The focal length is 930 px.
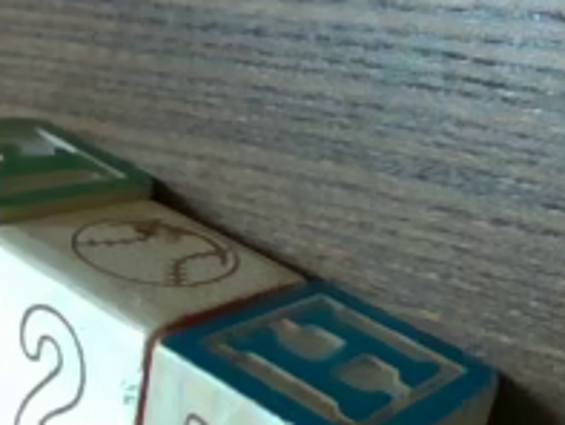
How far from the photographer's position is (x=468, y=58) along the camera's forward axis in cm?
10.7

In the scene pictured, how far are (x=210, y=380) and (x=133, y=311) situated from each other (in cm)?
1.4

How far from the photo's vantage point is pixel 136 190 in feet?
0.459

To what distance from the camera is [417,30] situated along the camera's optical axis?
4.35 inches

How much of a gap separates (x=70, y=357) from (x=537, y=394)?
0.055m

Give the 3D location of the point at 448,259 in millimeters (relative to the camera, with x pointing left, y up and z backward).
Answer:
(-21, -6, -112)

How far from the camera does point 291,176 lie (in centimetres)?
12.7

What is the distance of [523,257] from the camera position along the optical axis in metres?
0.105

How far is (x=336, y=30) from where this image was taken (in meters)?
0.118

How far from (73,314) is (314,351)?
2.8 cm

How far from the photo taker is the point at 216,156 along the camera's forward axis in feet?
0.444

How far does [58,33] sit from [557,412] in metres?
0.095

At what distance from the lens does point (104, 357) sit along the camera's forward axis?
110 millimetres

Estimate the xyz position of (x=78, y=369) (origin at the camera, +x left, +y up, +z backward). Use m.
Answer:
(0.023, -0.018, -0.113)

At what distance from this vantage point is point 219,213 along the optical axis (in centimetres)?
13.7

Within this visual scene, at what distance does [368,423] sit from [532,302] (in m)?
0.025

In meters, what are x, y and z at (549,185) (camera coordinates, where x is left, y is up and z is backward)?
(-0.030, 0.003, -0.102)
